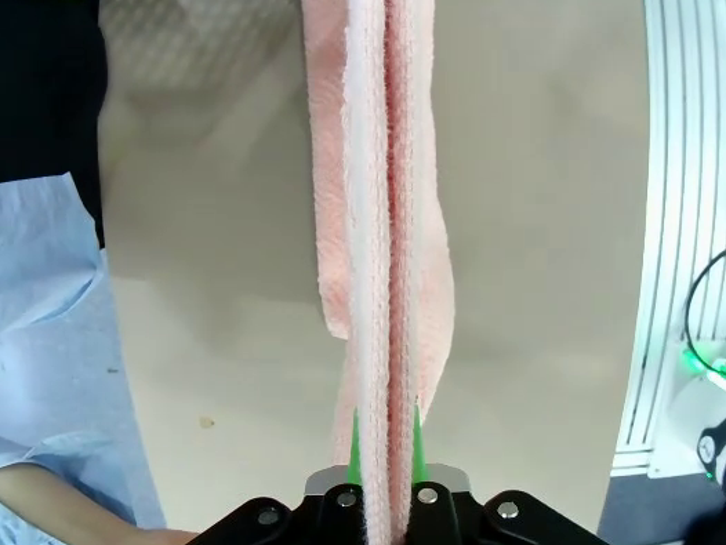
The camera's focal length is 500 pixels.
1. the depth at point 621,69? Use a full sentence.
Point 621,69 sits 435 millimeters from the camera.
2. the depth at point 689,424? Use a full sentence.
Point 689,424 sits 603 millimeters from the camera.
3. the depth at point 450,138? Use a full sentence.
Point 450,138 sits 473 millimeters from the camera.
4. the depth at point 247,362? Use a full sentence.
Point 247,362 sits 545 millimeters from the camera.
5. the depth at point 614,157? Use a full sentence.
Point 614,157 sits 457 millimeters from the camera.
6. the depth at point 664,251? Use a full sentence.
Point 664,251 sits 617 millimeters from the camera.
